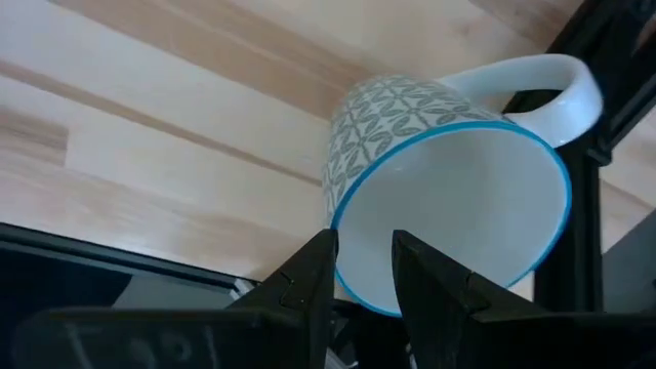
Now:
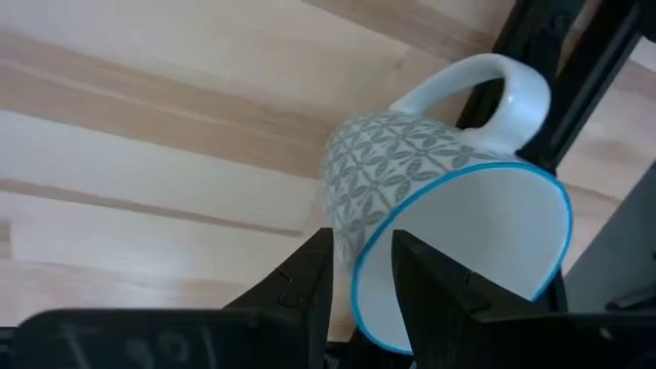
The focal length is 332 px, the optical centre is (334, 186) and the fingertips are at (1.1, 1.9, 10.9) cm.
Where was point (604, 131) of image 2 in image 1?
[653, 134]
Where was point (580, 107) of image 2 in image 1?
[645, 97]
